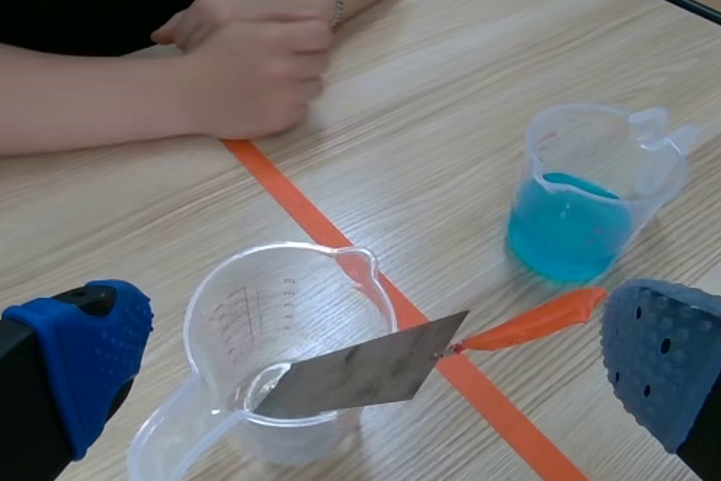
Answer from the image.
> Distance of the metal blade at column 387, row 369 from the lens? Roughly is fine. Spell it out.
Twenty-two centimetres
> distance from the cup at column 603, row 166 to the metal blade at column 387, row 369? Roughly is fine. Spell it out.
Twenty-six centimetres
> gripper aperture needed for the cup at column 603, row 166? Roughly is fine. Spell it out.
Eight centimetres
